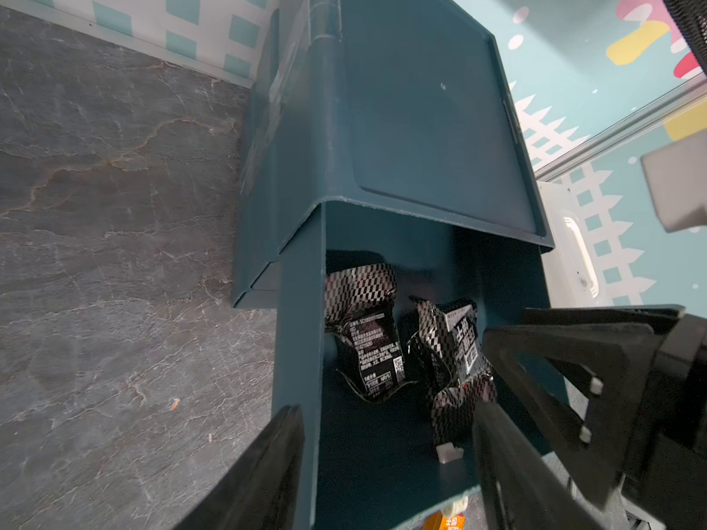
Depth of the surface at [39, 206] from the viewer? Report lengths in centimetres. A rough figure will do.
26
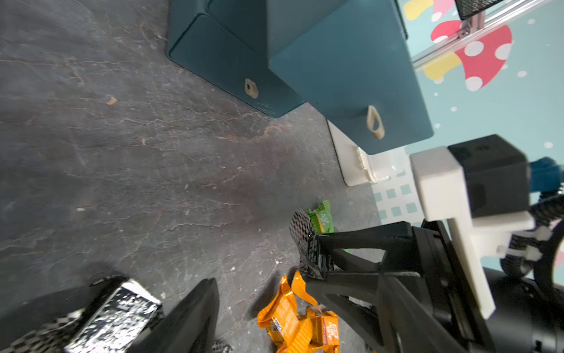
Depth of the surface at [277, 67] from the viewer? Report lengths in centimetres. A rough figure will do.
13
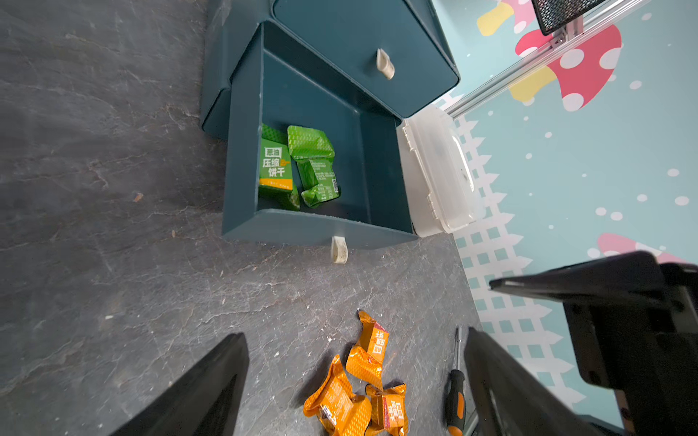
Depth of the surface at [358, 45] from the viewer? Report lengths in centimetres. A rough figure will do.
21
